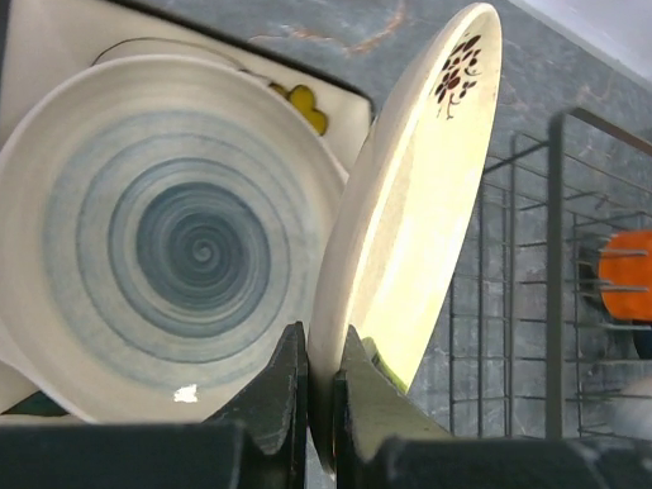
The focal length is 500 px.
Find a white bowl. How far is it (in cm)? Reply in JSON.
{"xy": [155, 208], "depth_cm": 23.5}
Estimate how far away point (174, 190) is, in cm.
24.1
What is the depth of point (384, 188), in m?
0.099
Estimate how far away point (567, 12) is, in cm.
52.0
